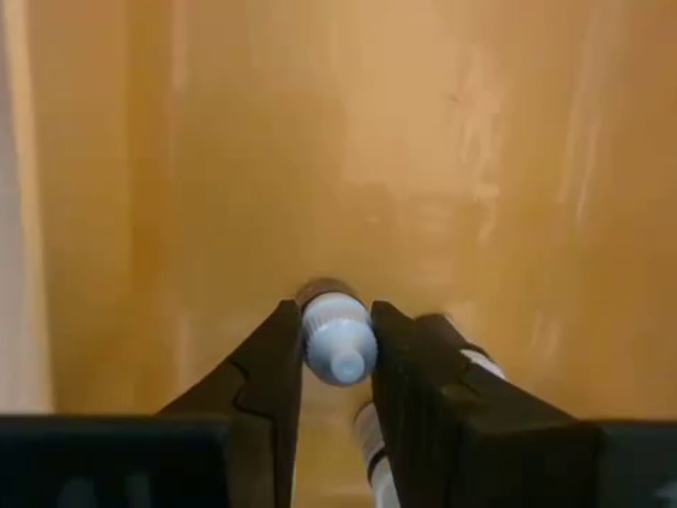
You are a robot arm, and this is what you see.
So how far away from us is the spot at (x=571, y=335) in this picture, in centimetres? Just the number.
13.6
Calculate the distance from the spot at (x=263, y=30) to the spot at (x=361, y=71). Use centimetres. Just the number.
2.6
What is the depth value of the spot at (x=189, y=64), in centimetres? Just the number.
10.9
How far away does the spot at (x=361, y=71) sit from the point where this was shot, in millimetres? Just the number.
115
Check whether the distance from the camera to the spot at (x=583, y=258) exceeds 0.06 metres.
Yes.
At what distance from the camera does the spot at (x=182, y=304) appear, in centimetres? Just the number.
12.1
